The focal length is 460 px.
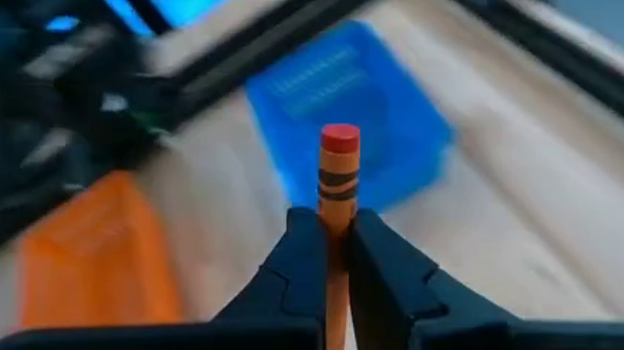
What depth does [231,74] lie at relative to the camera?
0.479 m

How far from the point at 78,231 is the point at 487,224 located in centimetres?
34.6

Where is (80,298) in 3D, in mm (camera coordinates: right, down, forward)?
(-206, 109, 404)

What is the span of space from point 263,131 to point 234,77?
0.145 metres

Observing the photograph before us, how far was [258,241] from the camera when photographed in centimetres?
37.1

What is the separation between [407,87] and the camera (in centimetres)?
32.5

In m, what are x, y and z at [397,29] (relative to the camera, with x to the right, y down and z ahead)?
(0.083, -0.142, 0.438)

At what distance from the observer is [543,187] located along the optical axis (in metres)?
0.306

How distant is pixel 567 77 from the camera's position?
1.114ft

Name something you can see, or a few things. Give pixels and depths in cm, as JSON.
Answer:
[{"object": "blue basket", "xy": [349, 109], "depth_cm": 40.9}]

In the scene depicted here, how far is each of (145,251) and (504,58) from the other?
323 millimetres

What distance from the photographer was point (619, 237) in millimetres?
273

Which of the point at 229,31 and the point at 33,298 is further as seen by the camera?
the point at 229,31

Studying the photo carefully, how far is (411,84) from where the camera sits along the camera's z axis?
1.049ft

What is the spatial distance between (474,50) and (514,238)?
0.570 feet

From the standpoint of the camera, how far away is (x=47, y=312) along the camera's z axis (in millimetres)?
371

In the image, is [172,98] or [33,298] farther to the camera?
[172,98]

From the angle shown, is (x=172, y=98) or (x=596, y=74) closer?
(x=596, y=74)
